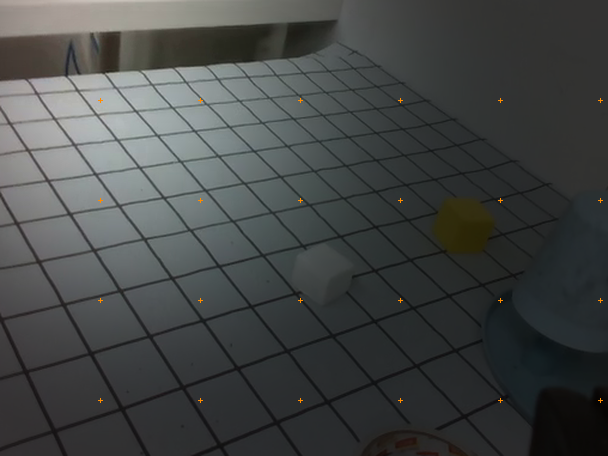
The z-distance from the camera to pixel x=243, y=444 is 17 inches.
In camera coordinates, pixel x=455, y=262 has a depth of 25 inches.
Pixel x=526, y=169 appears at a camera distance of 32 inches.
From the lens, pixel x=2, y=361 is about 17 inches away.
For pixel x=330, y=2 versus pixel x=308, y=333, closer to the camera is pixel x=308, y=333.
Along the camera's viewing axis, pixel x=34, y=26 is 31 inches out.
